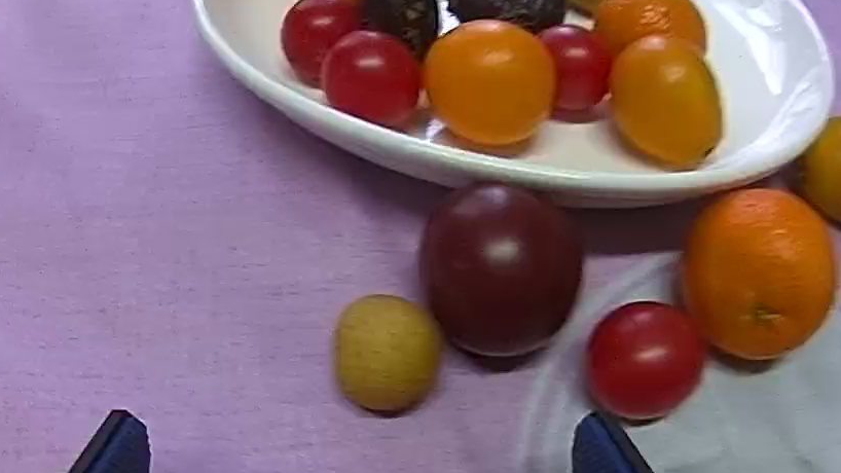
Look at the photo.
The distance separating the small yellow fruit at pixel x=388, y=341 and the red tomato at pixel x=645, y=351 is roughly 0.058 m.
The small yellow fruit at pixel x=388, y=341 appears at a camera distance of 0.136 m.
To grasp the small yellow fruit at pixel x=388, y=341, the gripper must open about 0.023 m.
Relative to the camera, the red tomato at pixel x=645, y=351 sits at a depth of 0.131 m.
